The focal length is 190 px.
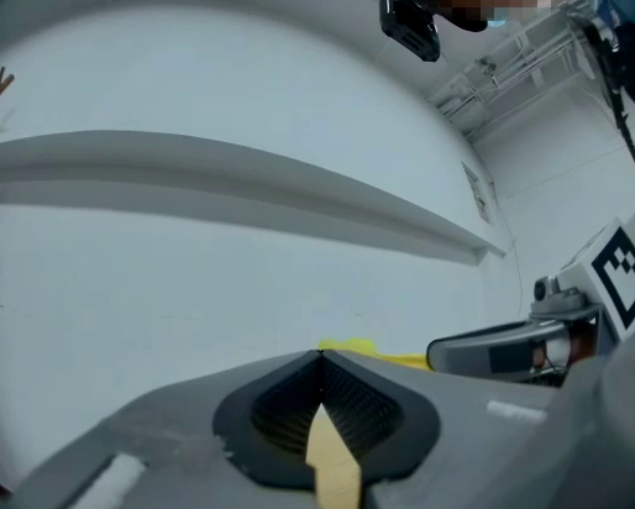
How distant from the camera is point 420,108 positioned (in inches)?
44.95

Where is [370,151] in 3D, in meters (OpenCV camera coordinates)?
(0.195, -0.382, 0.625)

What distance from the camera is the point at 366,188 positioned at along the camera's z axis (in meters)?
0.59

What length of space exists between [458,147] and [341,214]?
5.442 feet

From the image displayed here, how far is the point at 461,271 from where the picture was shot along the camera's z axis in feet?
3.48

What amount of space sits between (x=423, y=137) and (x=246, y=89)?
1021mm

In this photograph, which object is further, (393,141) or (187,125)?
(393,141)

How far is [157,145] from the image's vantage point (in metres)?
0.33

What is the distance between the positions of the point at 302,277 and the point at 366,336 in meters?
0.32

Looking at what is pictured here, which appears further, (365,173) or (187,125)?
(365,173)

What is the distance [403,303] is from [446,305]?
39.5 cm

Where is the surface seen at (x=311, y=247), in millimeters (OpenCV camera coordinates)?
(-17, -21, 588)

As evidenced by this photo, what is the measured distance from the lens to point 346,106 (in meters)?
0.64

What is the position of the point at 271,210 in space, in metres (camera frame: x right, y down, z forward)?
(-0.141, -0.134, 0.550)

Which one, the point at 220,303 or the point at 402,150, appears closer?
the point at 220,303

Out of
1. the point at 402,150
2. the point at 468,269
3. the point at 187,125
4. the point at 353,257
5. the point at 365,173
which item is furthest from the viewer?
the point at 468,269

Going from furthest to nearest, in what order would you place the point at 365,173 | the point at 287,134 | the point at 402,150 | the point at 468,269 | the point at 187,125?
the point at 468,269
the point at 402,150
the point at 365,173
the point at 287,134
the point at 187,125

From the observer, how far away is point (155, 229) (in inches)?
15.26

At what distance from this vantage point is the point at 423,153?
864mm

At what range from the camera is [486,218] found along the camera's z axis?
1.22 meters

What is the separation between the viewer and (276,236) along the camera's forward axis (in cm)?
54.1

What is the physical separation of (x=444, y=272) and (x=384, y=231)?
1.657ft

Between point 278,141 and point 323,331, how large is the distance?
22.09 inches
